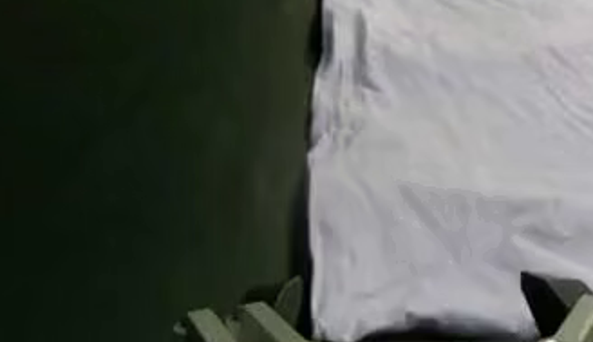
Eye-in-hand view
Operator: Which is nearer to the camera, would you say: pixel [201, 277] or pixel [333, 67]? Reply in plain English.
Robot: The nearer to the camera, of pixel [201, 277] and pixel [333, 67], is pixel [201, 277].
Operator: Which is nearer to the camera, would you say: pixel [105, 341] or pixel [197, 100]? Reply in plain English.
Robot: The nearer to the camera, of pixel [105, 341] and pixel [197, 100], is pixel [105, 341].
Operator: Which is nearer to the camera, would you say: pixel [226, 154] or pixel [400, 55]? Reply in plain English.
Robot: The nearer to the camera, of pixel [226, 154] and pixel [400, 55], is pixel [226, 154].
Operator: How far apart are pixel [105, 341] and pixel [400, 55] in real space, point to point, in cm? Reply in plain English.
Robot: distance from pixel [105, 341] to pixel [400, 55] is roughly 24.8 centimetres
Operator: Tell me the distance from the viewpoint to pixel [411, 160]. [cm] Reply in plain English.
Robot: The distance between the camera and pixel [411, 160] comes out to 31.9 centimetres.
